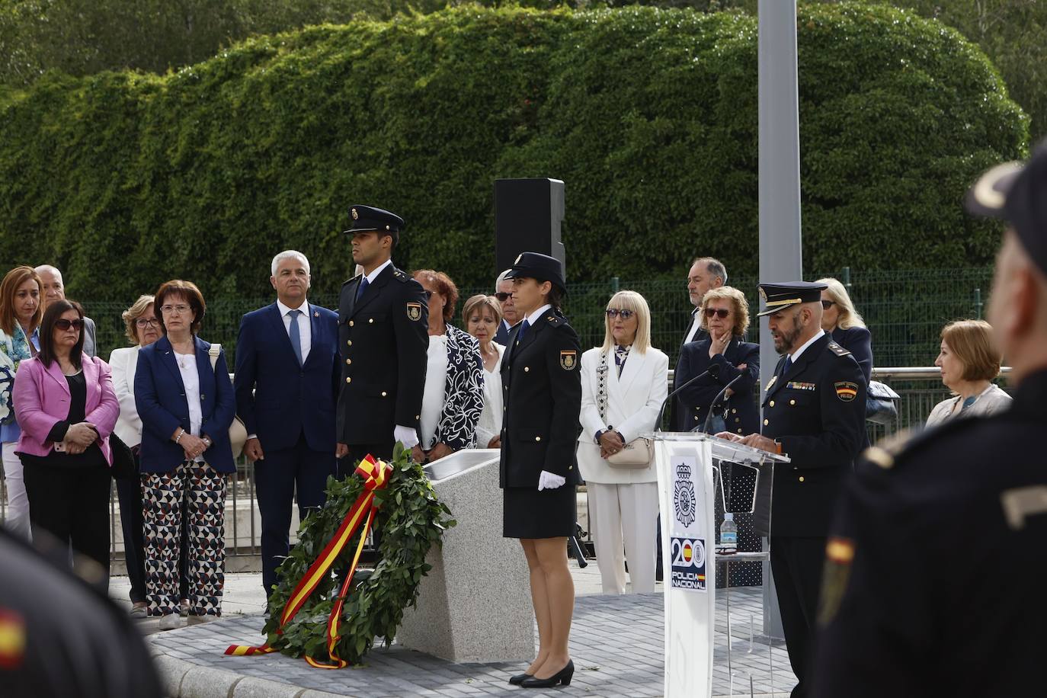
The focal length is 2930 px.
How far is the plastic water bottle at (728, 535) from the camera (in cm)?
1357.0
